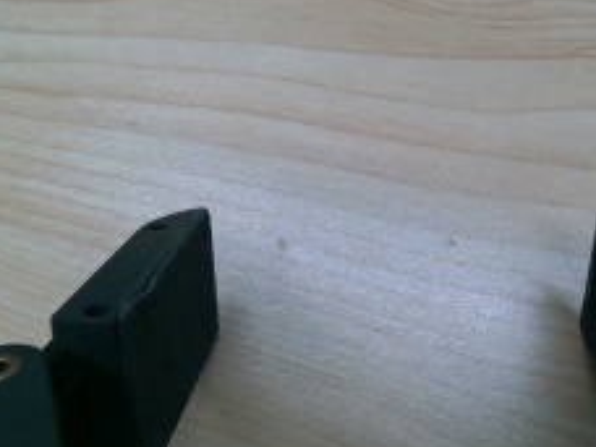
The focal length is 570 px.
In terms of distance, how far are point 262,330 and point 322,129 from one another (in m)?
0.047

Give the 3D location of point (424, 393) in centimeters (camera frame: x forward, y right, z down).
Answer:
(9.7, 2.2, 3.0)

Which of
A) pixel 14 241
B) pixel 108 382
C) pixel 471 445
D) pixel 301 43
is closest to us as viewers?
pixel 108 382

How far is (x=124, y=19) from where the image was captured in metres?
0.148

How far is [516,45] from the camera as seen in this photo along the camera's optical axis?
134 millimetres

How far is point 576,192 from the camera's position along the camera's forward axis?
11.3 cm

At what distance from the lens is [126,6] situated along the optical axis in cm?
15.0

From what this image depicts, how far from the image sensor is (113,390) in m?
0.066

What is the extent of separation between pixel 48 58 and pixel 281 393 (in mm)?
100

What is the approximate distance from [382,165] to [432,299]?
31 millimetres

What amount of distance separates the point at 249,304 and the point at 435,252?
3.7 cm

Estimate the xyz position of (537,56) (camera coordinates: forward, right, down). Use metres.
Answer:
(0.132, 0.058, -0.040)

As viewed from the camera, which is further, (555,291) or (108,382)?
(555,291)

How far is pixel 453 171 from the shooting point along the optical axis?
0.118m

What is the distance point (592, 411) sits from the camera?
93mm

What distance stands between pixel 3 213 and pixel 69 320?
0.069m

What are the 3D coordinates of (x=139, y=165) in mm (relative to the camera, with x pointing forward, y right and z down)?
(125, -33, -12)

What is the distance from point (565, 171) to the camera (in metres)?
0.116

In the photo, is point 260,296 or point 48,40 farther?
point 48,40

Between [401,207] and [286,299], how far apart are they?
0.099ft

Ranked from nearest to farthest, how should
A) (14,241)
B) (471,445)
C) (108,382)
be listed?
(108,382), (471,445), (14,241)

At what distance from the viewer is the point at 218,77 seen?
136 millimetres

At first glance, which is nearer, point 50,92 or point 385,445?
point 385,445
